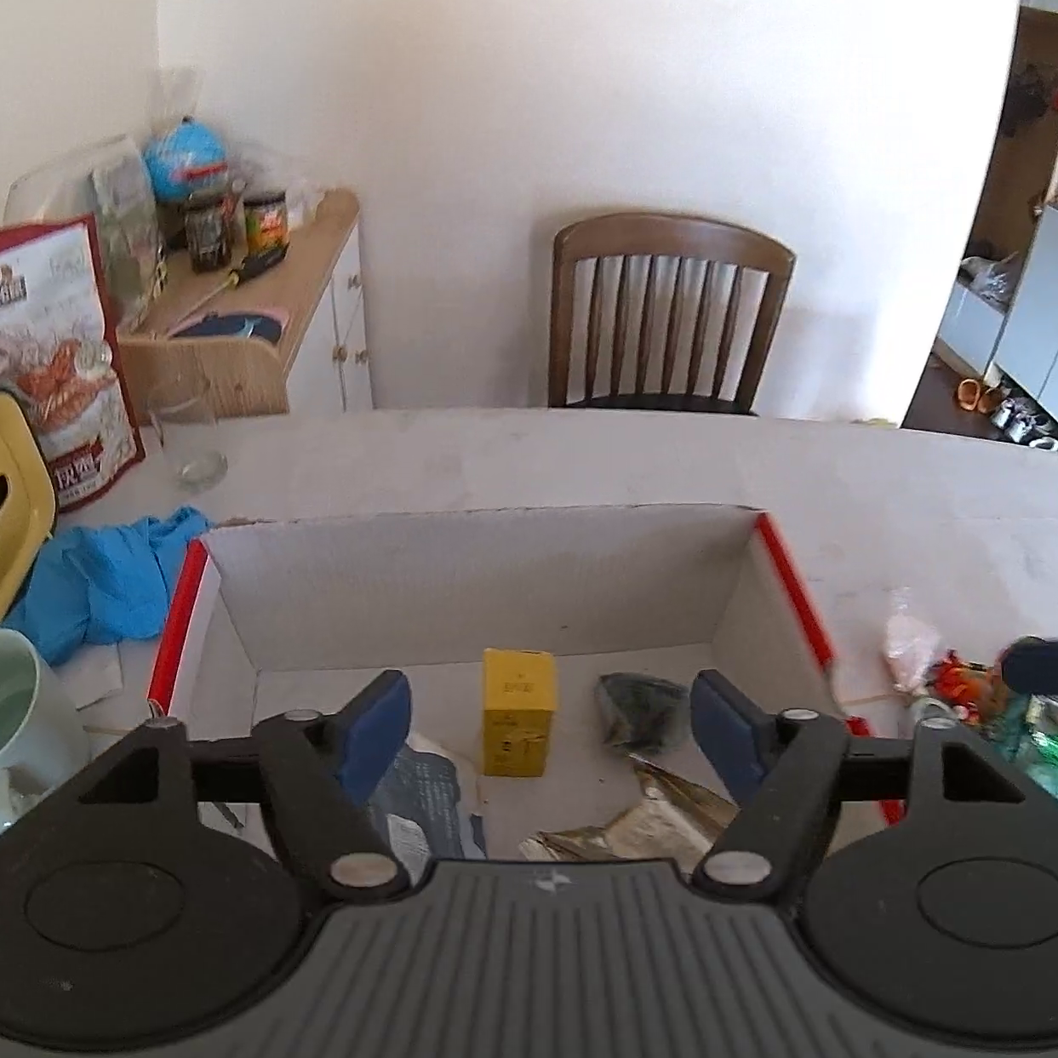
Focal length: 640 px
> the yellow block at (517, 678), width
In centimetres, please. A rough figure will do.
3 cm
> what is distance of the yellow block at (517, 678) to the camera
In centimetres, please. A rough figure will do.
27 cm
